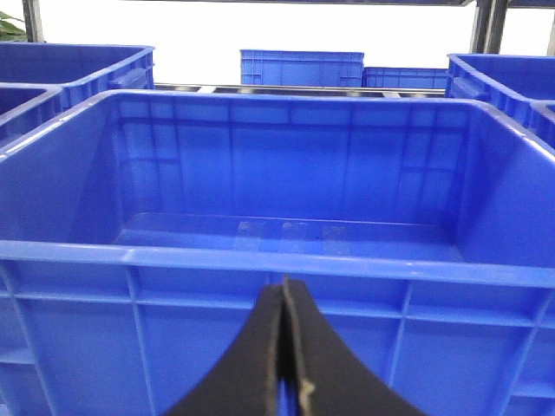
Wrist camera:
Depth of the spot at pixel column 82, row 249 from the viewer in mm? Seen from the camera, the spot at pixel column 82, row 249 lies at a depth of 215 mm.
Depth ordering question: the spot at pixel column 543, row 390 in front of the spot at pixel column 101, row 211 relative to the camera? Yes.
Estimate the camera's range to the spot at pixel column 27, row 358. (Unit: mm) Along the camera's viewing axis, the spot at pixel column 27, row 358 is 242 mm out.
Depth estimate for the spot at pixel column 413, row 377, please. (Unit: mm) The distance from the camera to the spot at pixel column 413, row 377 is 237 mm.
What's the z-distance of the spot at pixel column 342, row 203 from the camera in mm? Along the camera's viewing axis, the spot at pixel column 342, row 203 is 534 mm out.
